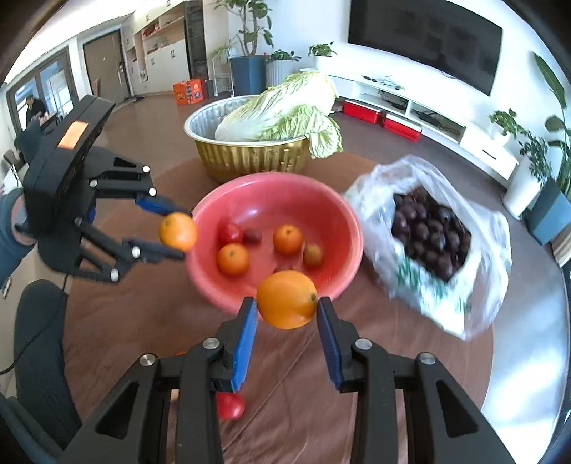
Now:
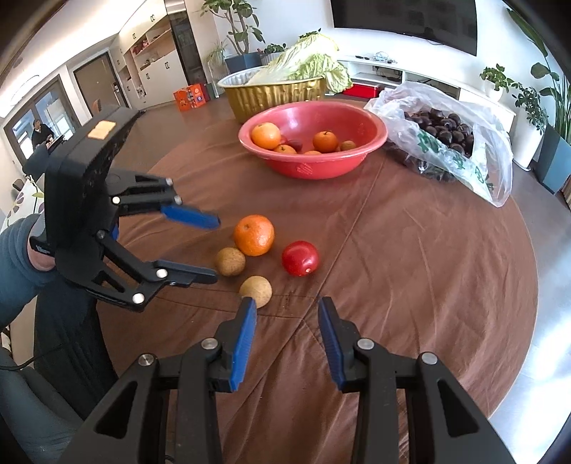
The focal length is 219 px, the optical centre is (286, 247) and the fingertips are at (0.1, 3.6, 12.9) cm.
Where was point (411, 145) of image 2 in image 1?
[387, 272]
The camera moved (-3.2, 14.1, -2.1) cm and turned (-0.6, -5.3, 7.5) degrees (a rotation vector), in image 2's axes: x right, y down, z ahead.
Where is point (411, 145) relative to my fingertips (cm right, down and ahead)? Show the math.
Same point in image 1: (387, 272)
Lens distortion: too large to triangulate
Depth: about 22.8 cm
Right of the camera: about 16.3 cm
Down from the camera: about -13.3 cm
From the fingertips = (right, down, depth) - fingertips = (16.3, -13.3, 22.8) - (0.1, 3.6, 12.9) = (16.2, -16.9, 9.9) cm
Between the fingers? no
